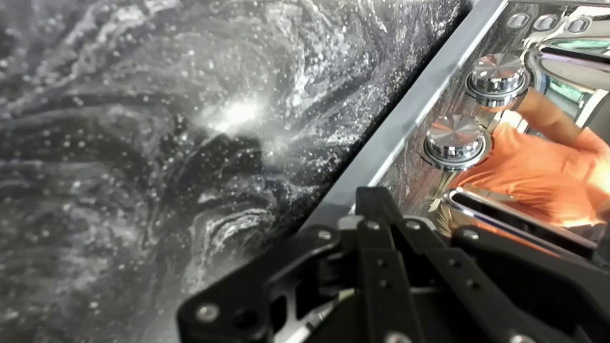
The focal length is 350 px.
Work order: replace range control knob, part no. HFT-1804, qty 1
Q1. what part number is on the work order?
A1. The part number is HFT-1804.

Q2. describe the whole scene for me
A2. A dark, swirly stone-look counter with white specks fills the left side, with a bright light glare on it. A grey metal strip runs diagonally along its edge, and past it is a polished appliance front with round metal knobs and a handle, reflecting something orange. Black gripper parts with visible screws stick in from the bottom.

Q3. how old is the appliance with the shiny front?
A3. Can't tell its age from the photo.

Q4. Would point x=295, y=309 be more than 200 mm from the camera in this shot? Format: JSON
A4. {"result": false}

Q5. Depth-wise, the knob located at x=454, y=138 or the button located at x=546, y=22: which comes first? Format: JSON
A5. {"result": "knob"}

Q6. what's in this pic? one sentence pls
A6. A black gripper close to a dark marbled countertop, next to a shiny metal appliance front with round knobs and an orange reflection.

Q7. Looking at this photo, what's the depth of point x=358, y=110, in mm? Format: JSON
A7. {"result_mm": 205}

